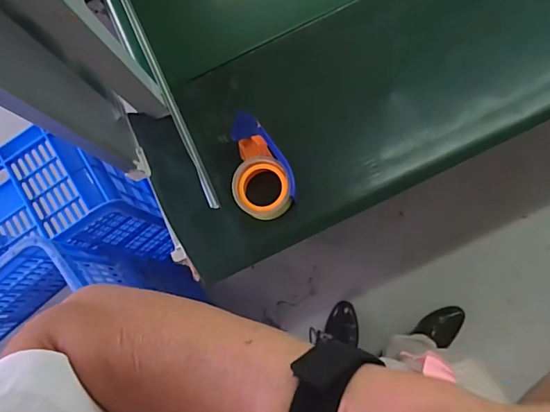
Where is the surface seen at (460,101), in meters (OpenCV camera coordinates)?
(0.288, -0.162, 0.692)

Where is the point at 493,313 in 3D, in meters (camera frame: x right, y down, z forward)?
(0.626, 0.309, 1.281)

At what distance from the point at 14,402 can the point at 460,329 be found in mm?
1258

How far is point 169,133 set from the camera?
707mm

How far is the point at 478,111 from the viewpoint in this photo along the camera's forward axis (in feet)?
2.236

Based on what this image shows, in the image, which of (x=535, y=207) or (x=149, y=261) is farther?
(x=535, y=207)

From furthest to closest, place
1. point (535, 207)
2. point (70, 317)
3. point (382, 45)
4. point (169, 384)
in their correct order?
point (535, 207) → point (382, 45) → point (70, 317) → point (169, 384)

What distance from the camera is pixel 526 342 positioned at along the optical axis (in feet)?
4.142

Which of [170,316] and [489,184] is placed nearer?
[170,316]

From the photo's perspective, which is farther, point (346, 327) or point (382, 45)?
point (346, 327)

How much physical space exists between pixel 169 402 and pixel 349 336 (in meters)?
1.125

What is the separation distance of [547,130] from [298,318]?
0.918 m

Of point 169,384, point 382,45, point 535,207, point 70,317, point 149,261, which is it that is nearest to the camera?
point 169,384

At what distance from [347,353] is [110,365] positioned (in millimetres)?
129

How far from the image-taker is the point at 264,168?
658 mm

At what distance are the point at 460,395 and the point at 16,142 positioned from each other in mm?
1048

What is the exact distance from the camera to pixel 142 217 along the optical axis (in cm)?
104.7

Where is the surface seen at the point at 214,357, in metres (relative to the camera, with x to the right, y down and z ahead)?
(-0.031, 0.078, 0.228)

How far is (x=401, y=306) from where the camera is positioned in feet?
4.137

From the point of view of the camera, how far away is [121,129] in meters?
0.694

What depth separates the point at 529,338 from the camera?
1.267 metres

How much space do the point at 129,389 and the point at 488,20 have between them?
0.800m

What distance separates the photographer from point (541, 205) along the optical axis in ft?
4.360
